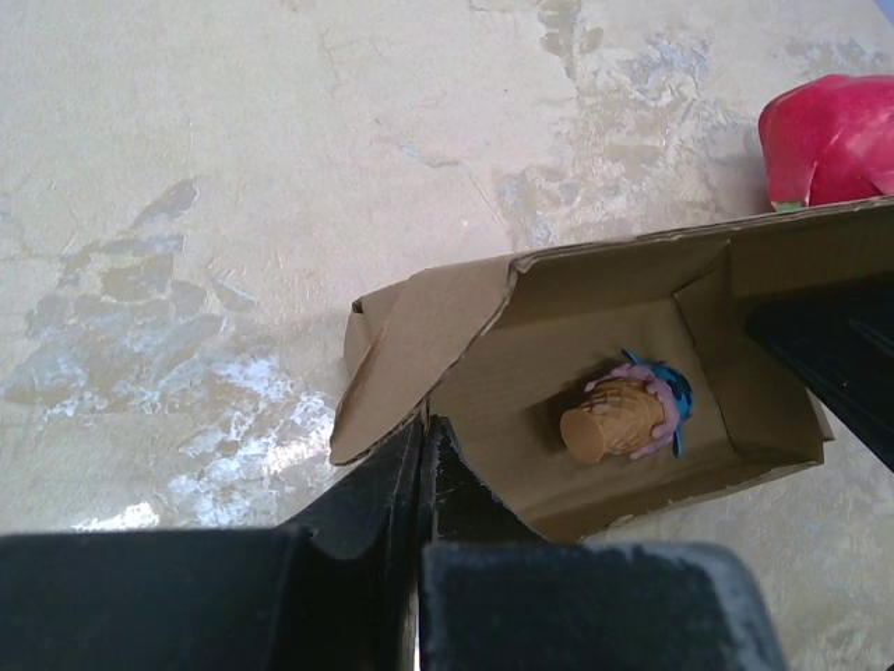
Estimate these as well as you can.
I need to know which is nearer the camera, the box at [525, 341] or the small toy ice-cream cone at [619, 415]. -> the small toy ice-cream cone
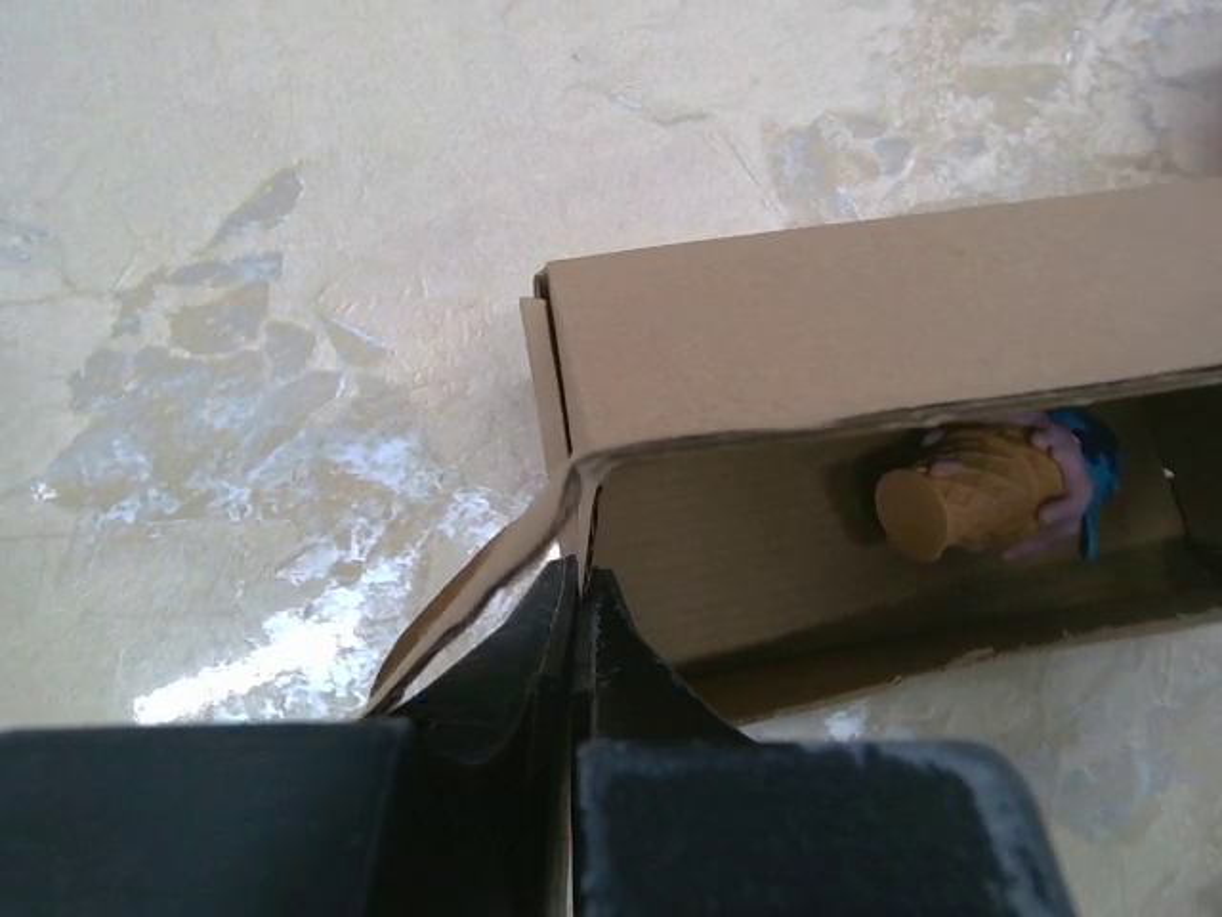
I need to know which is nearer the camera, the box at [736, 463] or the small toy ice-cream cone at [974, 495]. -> the small toy ice-cream cone
